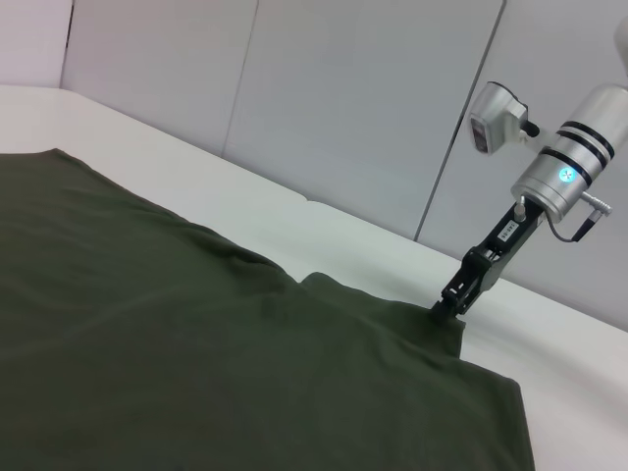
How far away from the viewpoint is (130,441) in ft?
1.149

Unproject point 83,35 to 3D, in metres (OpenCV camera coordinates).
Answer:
(-0.403, -0.367, 1.088)

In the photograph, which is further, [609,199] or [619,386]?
[609,199]

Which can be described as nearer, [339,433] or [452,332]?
[339,433]

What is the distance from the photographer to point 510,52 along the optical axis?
796mm

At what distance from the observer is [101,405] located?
371 mm

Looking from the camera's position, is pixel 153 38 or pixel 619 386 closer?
pixel 619 386

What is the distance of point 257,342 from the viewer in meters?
0.488

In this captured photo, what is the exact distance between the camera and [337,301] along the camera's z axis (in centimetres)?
58.6

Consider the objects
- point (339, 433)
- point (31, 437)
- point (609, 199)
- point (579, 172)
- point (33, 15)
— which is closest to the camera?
point (31, 437)

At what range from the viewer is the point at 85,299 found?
47.8 centimetres

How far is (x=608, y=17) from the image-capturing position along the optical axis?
740 millimetres

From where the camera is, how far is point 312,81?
928mm

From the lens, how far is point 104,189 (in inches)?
28.15

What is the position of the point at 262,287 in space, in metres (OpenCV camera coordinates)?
(-0.044, 0.047, 0.579)

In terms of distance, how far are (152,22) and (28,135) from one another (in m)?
0.330

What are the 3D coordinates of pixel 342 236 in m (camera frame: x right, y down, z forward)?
(0.048, -0.003, 0.814)

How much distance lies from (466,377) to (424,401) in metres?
0.067

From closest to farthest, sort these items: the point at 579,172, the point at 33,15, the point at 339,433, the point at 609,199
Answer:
1. the point at 339,433
2. the point at 579,172
3. the point at 609,199
4. the point at 33,15

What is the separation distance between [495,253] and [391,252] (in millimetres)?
246

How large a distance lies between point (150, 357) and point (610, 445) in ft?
1.250

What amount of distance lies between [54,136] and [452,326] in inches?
23.91

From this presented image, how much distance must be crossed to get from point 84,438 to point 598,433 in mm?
415
